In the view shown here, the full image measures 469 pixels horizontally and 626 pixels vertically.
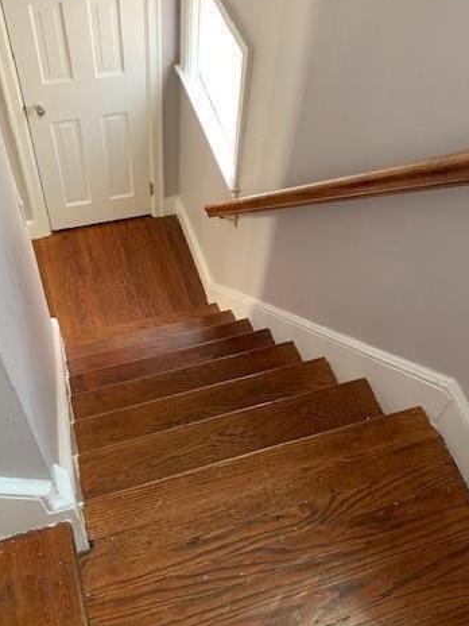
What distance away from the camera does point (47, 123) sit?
10.6ft

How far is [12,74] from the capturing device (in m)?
2.97

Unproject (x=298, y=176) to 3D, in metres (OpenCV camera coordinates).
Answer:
(0.21, -0.46, 1.83)

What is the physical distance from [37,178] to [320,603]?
3.13 m

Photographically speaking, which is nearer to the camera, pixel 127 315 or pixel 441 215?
pixel 441 215

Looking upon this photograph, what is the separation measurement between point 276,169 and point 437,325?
3.13 feet

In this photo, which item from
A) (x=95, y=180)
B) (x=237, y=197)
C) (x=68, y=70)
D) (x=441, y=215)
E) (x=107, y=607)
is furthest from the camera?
(x=95, y=180)

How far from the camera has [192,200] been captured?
3532 mm

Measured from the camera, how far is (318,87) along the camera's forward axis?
159 centimetres

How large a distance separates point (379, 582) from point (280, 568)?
0.20 m

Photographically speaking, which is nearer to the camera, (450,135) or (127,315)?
(450,135)

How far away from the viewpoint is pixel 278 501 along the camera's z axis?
1.19 meters

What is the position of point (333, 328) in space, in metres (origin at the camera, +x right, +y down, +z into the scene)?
(0.33, 0.05, 1.83)

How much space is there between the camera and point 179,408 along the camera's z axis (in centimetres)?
172

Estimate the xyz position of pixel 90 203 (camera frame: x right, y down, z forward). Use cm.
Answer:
(-98, -75, 372)

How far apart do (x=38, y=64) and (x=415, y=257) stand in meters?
2.55

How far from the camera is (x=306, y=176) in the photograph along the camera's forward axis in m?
1.78

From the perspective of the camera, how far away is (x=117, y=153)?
11.6 feet

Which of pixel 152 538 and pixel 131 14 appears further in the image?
pixel 131 14

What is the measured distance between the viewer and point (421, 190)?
1188 millimetres

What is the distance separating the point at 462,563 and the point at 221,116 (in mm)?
2345

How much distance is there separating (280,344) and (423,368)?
829 mm

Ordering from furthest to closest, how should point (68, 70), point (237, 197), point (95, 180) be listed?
point (95, 180) → point (68, 70) → point (237, 197)
